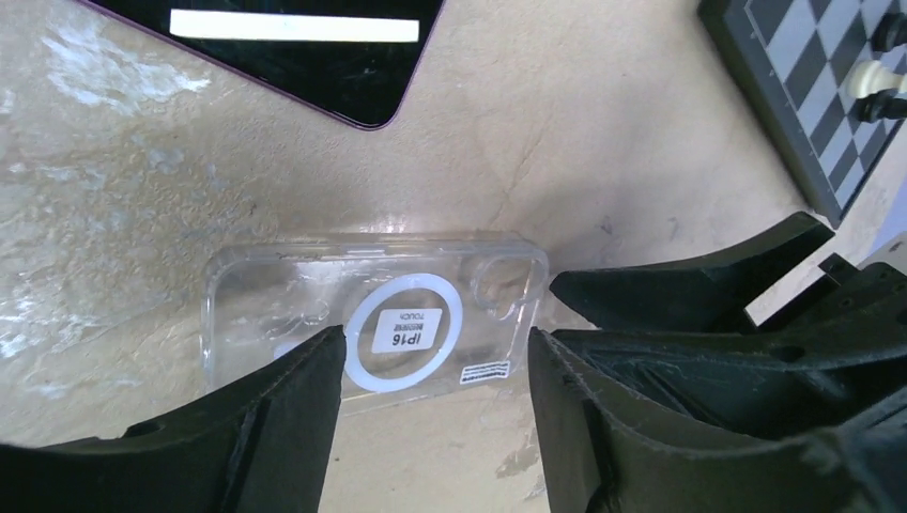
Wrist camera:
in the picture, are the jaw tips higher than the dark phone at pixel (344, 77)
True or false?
false

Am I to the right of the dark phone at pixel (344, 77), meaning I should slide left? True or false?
true

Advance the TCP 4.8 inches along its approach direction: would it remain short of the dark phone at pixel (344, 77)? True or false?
false

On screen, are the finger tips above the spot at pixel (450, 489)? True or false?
true

